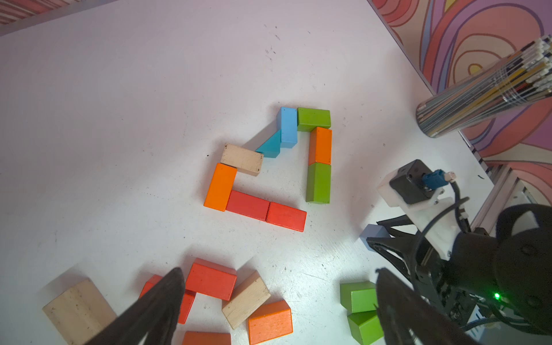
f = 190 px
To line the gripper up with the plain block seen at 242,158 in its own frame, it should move 0.051 m left and 0.028 m down.
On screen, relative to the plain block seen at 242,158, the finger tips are lower.
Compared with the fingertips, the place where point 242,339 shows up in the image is lower.
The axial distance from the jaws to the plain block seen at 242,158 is 0.198 m.
